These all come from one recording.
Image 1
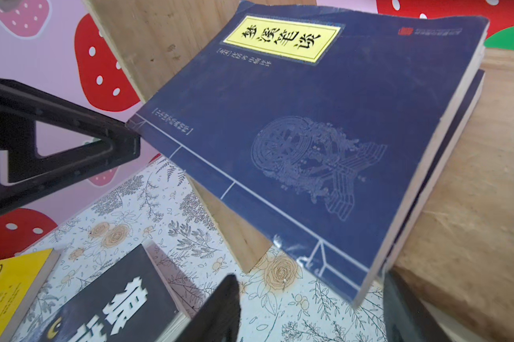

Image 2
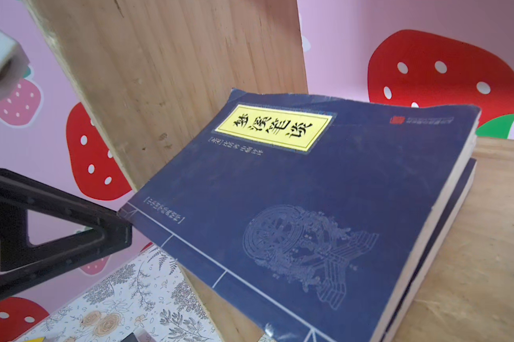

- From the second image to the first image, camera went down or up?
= down
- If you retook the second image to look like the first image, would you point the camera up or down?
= down
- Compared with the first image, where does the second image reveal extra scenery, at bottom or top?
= top
